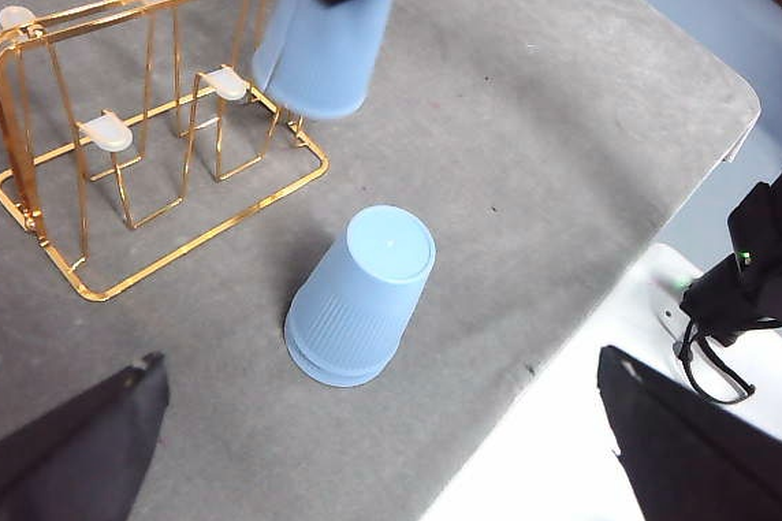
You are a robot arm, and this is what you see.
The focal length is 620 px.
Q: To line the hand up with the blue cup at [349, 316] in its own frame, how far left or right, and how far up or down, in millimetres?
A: The gripper should go 23 mm left and 121 mm down.
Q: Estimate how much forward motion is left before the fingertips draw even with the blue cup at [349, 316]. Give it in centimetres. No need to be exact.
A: Looks like 23 cm.
